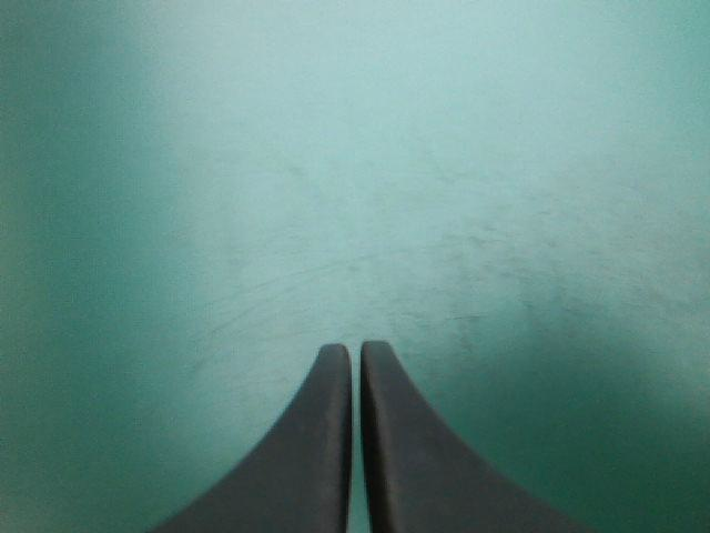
[request] Can you tell me which is farther away, point 607,174 or point 185,220?
A) point 607,174
B) point 185,220
[reply] A) point 607,174
[request] Can you tell me which is farther away, point 490,430 or point 219,68?
A) point 219,68
B) point 490,430
[reply] A) point 219,68
[request] Is the camera more than 20 centimeters away from point 363,93?
A) No
B) Yes
[reply] B) Yes
[request] Looking at this photo, what's the depth of point 609,330?
A) 21 centimeters
B) 71 centimeters
C) 12 centimeters
D) 39 centimeters
[reply] D) 39 centimeters
[request] Compute the depth of point 199,143 in camera coordinates.
A) 21 centimeters
B) 11 centimeters
C) 39 centimeters
D) 74 centimeters
[reply] C) 39 centimeters
